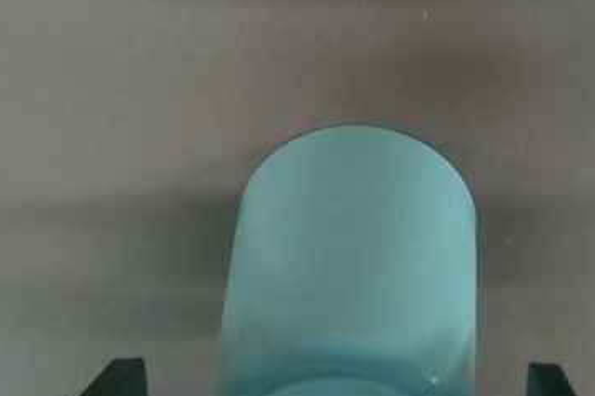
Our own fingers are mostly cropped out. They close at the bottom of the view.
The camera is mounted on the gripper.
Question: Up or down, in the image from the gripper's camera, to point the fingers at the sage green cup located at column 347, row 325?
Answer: up

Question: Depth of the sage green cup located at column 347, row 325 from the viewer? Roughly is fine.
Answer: approximately 5 inches

